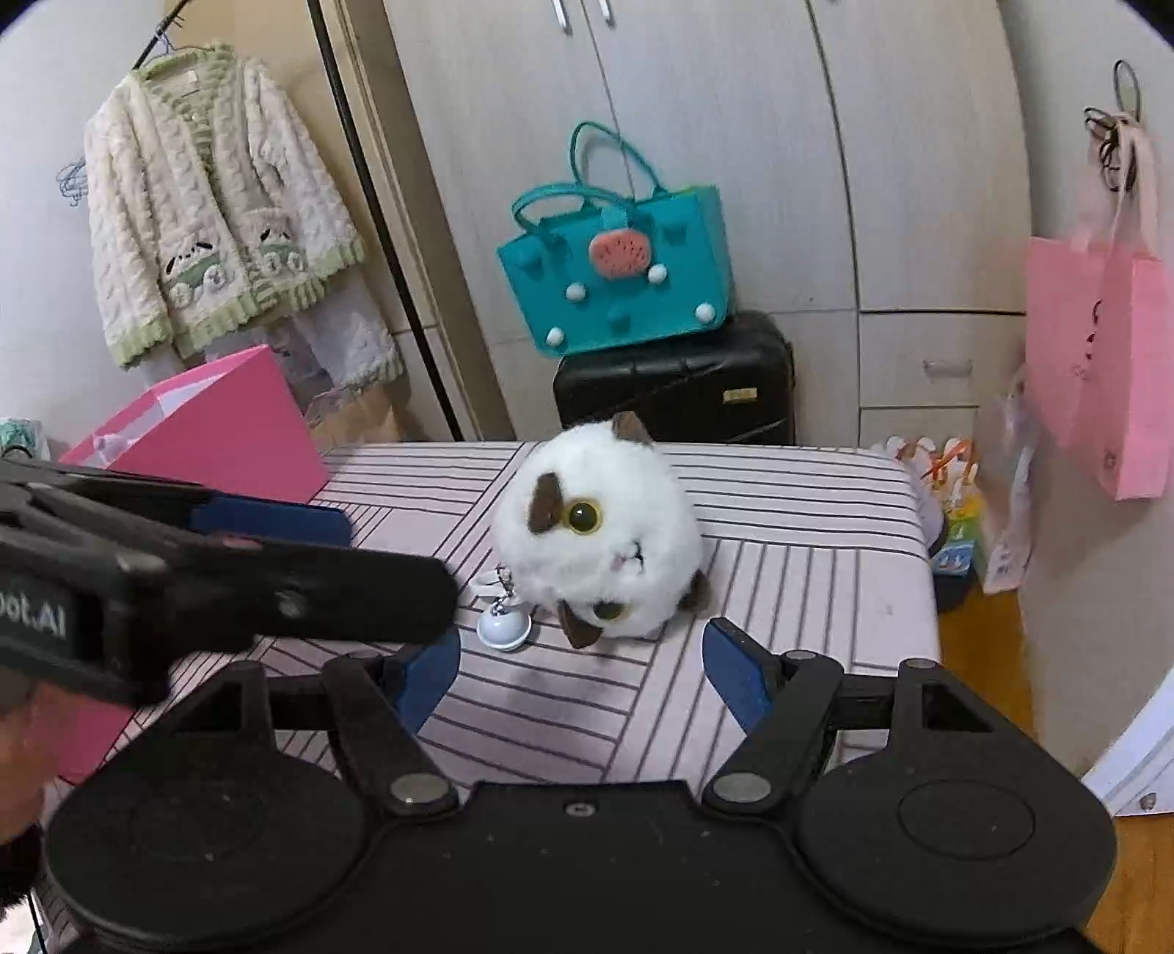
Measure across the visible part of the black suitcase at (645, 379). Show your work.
Actual size ≈ 35.1 cm
Opposite edges: (555, 379), (794, 379)
Apparent size = 794 − 555 = 239 px
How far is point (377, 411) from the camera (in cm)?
117.9
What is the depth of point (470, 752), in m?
0.173
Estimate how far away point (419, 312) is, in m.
1.165
